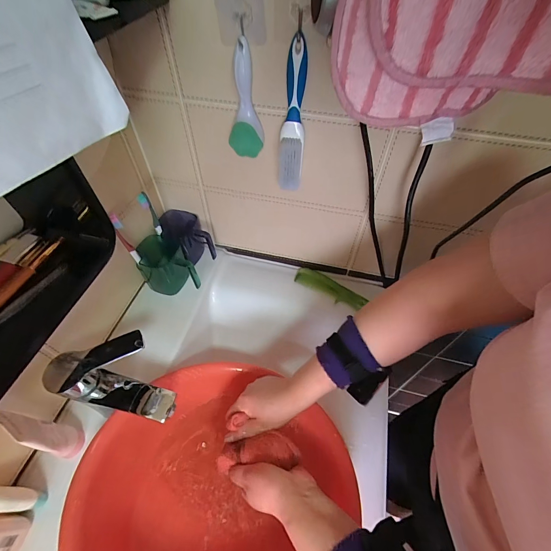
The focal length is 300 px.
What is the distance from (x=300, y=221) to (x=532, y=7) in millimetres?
405

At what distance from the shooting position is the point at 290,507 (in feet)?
1.050

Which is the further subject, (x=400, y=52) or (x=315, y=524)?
(x=315, y=524)

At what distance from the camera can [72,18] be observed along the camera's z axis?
161mm

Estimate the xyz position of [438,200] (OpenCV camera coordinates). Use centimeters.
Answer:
(24.8, -11.3, 45.1)

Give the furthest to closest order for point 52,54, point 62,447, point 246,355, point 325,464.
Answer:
point 246,355 > point 325,464 > point 62,447 > point 52,54

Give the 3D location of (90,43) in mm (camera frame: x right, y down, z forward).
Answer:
(-107, -134, 171)

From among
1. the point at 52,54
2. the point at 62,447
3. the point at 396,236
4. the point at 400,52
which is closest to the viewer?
the point at 52,54

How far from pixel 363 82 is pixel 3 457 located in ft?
1.867

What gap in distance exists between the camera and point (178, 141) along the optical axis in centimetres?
48.8

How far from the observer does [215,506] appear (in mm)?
453

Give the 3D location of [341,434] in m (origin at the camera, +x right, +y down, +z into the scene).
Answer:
(0.104, 0.251, 0.470)

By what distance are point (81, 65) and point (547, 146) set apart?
47.7 cm

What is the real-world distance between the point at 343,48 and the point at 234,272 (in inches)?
19.38

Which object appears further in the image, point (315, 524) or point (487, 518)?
point (315, 524)

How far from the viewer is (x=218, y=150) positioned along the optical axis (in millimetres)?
487

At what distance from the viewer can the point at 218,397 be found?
0.544m

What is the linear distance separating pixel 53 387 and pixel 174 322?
25.0cm

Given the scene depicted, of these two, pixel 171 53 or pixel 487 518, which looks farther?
pixel 171 53

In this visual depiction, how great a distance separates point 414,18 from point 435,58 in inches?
1.02

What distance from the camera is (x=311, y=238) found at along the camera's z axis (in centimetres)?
58.2

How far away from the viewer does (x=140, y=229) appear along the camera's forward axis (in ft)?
1.787

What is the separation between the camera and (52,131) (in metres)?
0.168
